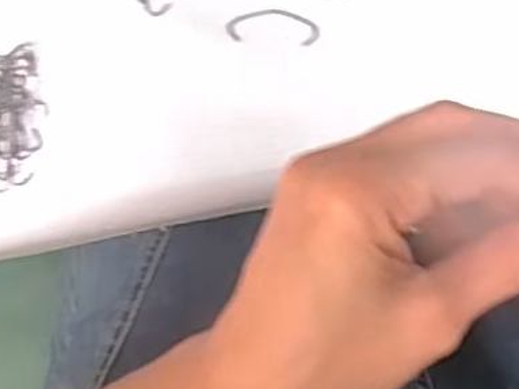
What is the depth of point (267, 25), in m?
0.35
